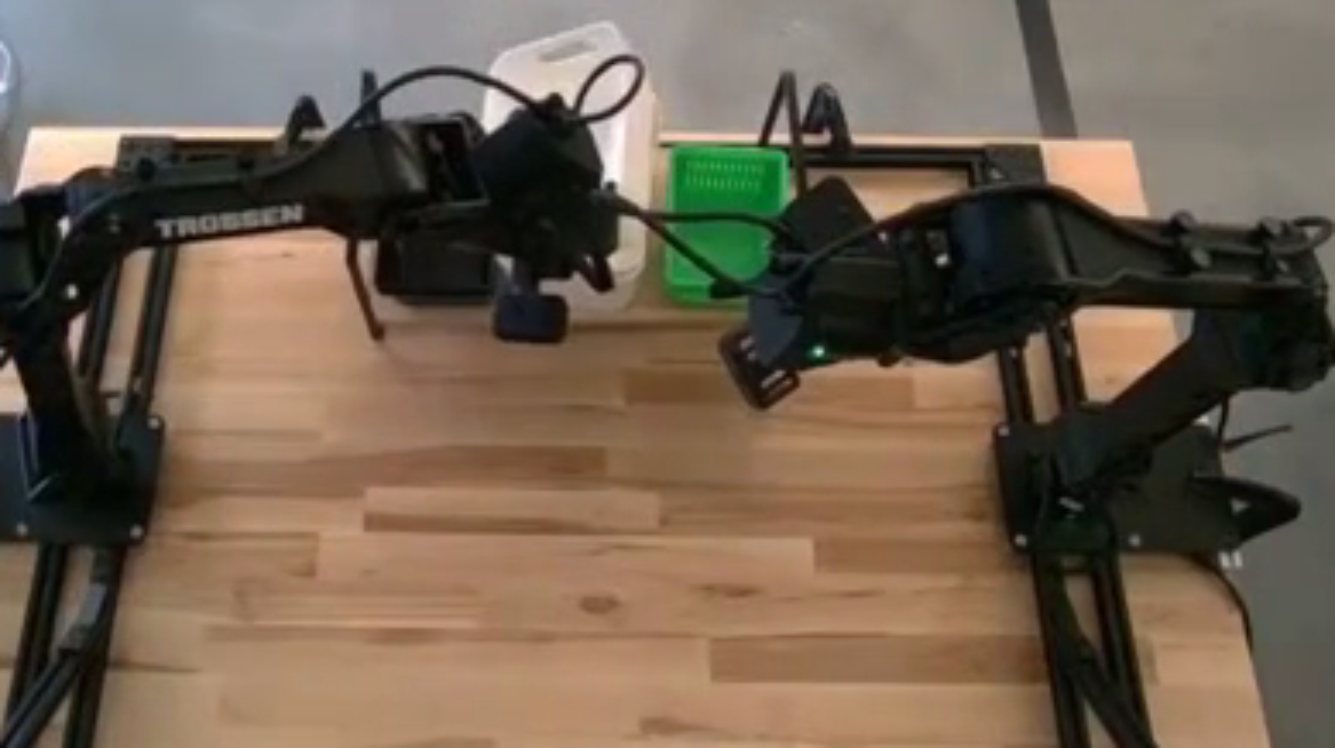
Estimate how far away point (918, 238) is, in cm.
59.0
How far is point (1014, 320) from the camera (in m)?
0.55
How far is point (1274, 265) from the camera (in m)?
0.60
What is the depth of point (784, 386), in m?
0.70
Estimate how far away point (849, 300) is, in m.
0.58
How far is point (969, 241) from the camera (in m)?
0.56
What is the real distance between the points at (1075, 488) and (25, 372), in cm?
82.8
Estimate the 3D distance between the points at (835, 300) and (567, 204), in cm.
29.2
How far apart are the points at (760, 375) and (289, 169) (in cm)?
33.1
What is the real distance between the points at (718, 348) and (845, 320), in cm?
13.0
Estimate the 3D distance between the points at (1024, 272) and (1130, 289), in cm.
8.3
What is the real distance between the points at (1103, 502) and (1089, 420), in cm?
7.5
